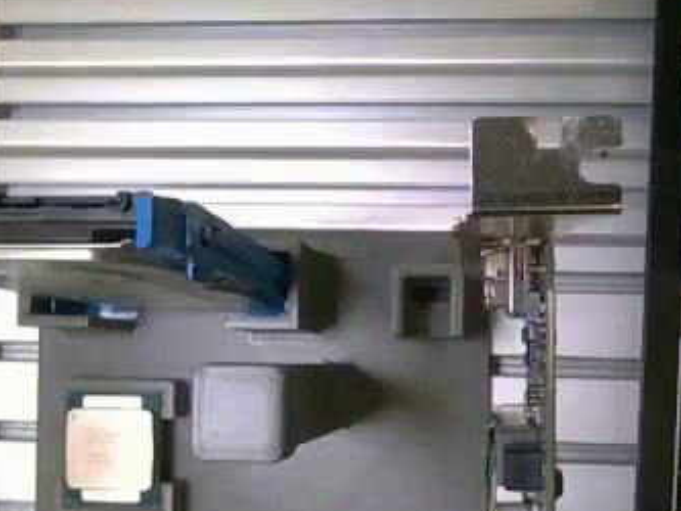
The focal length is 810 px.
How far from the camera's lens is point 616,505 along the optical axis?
34.1 centimetres

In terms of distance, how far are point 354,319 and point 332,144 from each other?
0.085 meters

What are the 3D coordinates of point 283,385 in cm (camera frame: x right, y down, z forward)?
(-1.6, 3.8, 23.5)

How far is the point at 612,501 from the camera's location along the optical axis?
13.47 inches

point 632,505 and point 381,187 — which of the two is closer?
point 632,505

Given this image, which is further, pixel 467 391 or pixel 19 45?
pixel 19 45

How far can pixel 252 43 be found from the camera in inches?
16.21

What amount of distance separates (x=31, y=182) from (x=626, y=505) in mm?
329

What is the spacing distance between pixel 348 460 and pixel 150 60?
0.219m

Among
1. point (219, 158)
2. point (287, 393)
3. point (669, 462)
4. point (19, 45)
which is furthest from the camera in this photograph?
point (19, 45)

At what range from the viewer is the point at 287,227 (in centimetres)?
39.5

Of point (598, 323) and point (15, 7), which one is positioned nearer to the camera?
point (598, 323)

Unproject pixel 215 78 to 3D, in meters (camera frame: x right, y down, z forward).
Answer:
(-0.059, -0.084, 0.414)

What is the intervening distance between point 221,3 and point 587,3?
176 mm

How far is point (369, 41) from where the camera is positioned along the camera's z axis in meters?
0.398

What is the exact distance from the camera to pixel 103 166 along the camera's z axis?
421mm

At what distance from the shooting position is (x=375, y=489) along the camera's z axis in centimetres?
36.1

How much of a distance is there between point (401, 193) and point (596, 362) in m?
0.120

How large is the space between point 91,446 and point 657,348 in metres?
0.259

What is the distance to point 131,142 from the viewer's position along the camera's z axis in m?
0.420

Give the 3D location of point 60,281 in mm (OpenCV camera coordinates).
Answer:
(-99, 10, 302)

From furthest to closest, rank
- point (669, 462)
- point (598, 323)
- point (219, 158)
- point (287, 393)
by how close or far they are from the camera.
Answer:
point (219, 158)
point (598, 323)
point (669, 462)
point (287, 393)

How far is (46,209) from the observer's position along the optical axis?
24.8cm
